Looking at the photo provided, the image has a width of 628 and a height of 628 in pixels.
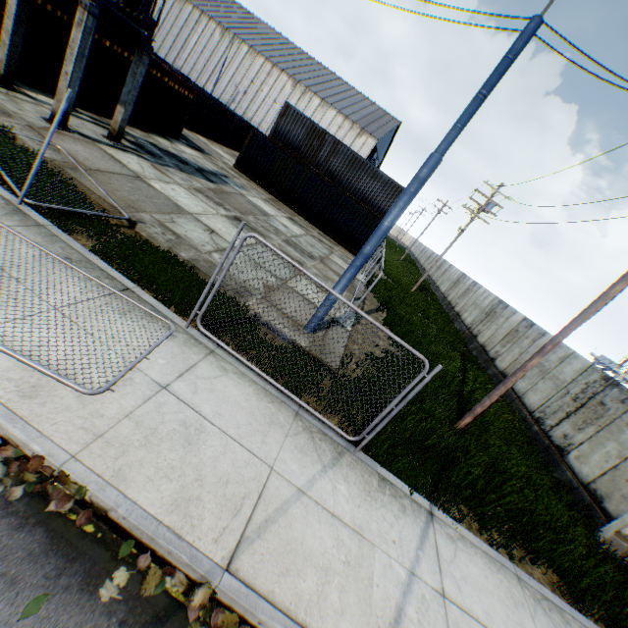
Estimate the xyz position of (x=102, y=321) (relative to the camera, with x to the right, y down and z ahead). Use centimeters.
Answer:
(-315, 11, 467)

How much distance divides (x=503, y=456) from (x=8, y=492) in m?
10.3

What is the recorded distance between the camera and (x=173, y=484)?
344cm

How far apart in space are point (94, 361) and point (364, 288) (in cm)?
1477

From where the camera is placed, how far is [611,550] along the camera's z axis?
8.03 m

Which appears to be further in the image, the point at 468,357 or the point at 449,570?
the point at 468,357

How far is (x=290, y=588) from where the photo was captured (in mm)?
3299

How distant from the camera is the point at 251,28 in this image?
49.9 metres

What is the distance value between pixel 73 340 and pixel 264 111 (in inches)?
2064

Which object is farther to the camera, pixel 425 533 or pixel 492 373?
pixel 492 373

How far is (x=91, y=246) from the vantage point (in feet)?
20.4

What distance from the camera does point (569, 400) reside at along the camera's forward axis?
37.8ft

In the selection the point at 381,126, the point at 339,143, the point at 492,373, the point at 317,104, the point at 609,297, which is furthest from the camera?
the point at 381,126

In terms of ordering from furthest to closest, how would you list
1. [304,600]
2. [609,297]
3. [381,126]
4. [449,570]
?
[381,126] → [609,297] → [449,570] → [304,600]

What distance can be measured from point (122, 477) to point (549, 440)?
44.0 feet

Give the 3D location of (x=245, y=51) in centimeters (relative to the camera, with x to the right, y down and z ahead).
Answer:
(-998, -3840, 4594)

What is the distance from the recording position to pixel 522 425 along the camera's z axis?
1223 centimetres

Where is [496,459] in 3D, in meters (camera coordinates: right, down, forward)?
(4.67, 3.74, 8.05)

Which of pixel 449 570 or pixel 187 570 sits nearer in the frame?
pixel 187 570

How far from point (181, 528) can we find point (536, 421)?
538 inches

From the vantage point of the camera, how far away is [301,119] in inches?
949

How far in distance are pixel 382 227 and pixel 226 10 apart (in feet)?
214

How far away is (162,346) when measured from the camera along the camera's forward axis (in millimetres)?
4961
